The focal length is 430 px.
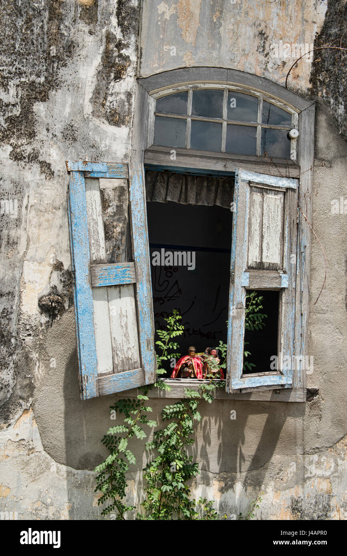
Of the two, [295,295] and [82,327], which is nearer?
[82,327]

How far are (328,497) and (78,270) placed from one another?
8.82ft

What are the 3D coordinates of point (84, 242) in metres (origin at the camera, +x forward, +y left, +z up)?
(2.90, 0.60, 0.24)

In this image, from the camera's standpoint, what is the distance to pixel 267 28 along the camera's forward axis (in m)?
3.45

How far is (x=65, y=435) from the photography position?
10.4ft

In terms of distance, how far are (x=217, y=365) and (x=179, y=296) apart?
3.19 m

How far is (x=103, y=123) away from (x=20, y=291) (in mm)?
1410

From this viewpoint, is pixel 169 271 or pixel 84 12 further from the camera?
pixel 169 271

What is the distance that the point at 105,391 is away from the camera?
2.94 metres

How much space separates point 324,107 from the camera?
11.6 ft

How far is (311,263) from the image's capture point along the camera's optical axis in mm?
3508

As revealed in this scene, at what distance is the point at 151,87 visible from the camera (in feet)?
10.8

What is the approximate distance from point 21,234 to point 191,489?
2.33m

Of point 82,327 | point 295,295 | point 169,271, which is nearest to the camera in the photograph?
point 82,327

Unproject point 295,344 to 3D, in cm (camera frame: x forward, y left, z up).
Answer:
(337, -97, -53)

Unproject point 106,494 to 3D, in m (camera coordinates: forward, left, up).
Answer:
(3.04, 0.48, -1.54)

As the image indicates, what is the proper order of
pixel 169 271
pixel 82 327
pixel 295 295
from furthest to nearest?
pixel 169 271 > pixel 295 295 > pixel 82 327

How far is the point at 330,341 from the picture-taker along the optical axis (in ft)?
11.5

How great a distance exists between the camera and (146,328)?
3.04 metres

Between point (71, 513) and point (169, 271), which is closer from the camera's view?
point (71, 513)

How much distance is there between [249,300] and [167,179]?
1.62 meters

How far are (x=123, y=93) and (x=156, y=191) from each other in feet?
2.55
